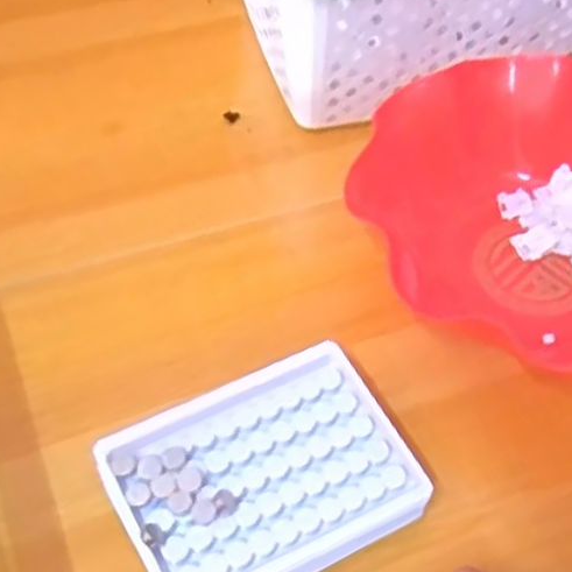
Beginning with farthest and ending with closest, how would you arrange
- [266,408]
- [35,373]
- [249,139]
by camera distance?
[249,139]
[35,373]
[266,408]

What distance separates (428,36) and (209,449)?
31.5 cm

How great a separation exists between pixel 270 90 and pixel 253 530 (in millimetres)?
348

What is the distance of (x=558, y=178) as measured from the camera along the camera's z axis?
564mm

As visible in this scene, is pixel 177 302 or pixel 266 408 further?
pixel 177 302

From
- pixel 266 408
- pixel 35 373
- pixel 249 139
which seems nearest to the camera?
pixel 266 408

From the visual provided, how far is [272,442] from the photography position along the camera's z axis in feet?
1.366

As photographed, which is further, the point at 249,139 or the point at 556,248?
the point at 249,139

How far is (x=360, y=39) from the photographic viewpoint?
54.9cm

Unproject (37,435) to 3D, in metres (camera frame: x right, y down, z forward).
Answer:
(-0.130, 0.079, 0.464)

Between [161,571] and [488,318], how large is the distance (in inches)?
9.52

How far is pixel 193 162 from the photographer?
597 millimetres

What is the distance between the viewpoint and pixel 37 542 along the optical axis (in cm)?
42.6

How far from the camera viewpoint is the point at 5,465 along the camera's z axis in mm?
454

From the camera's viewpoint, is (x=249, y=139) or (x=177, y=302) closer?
(x=177, y=302)

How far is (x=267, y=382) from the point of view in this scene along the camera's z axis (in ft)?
1.436

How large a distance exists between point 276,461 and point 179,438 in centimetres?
4.8

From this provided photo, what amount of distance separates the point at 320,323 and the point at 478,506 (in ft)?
0.461

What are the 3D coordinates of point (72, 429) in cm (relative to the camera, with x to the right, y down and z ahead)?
(-11.2, 7.7, 46.5)

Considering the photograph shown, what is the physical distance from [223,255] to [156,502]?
0.190 metres

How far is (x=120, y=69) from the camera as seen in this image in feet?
2.175

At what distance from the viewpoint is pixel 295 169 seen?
586mm

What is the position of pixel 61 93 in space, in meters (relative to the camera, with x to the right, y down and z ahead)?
(-0.154, -0.130, 0.645)
